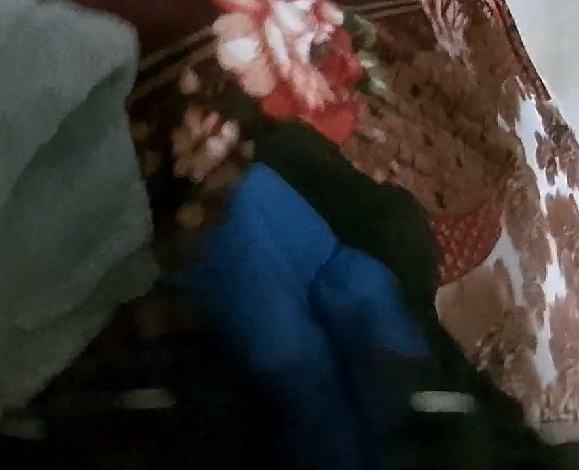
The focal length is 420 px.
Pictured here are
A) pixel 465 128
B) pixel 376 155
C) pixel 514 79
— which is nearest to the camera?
pixel 376 155

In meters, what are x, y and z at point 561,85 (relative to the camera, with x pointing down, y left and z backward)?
(-0.284, -0.523, -0.633)

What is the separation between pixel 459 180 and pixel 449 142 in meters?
0.03

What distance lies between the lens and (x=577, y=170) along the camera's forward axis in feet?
1.98

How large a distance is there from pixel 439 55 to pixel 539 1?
1.594 ft

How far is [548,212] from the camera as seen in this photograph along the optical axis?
1.596 feet

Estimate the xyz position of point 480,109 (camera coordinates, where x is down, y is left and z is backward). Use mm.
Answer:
(-128, -196, -379)

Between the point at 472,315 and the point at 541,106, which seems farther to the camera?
the point at 541,106

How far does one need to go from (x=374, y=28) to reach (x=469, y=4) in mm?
289

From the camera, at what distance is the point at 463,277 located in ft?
0.97

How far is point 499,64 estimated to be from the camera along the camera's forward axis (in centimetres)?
47.2

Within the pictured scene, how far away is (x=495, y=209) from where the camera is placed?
35.5 centimetres

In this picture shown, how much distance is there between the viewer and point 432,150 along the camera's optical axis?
29.6cm

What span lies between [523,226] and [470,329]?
189 mm

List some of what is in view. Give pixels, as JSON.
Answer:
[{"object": "blanket", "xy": [286, 45]}]

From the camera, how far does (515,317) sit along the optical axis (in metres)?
0.35

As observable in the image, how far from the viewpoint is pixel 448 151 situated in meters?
0.31

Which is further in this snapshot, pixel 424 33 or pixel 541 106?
pixel 541 106
